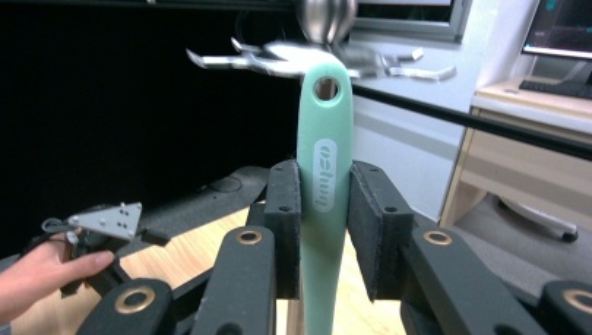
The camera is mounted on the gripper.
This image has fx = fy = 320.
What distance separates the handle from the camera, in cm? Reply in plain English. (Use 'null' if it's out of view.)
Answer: The distance from the camera to the handle is 9.6 cm.
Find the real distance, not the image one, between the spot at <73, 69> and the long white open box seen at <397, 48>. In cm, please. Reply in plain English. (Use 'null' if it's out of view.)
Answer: null
